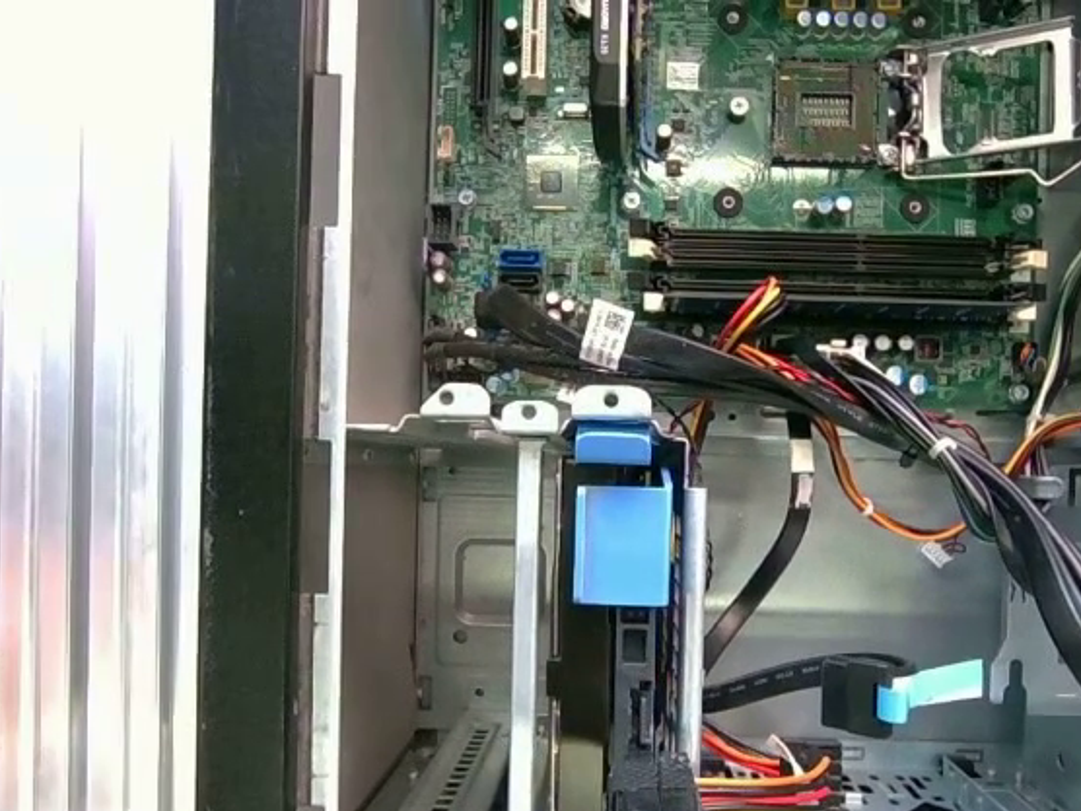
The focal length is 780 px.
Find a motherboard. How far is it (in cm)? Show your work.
Position in the image: (650, 156)
Edge pixels: (430, 202), (1037, 206)
Apparent size = sqrt((1037 - 430)**2 + (206 - 202)**2) = 607 px
Actual size ~ 24.3 cm
Depth = focal length * actual size / apparent size = 780 * 24.3 / 607 = 31.2 cm
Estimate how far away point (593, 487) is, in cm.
16.9
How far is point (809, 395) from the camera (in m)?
0.245
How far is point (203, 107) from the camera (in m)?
0.328
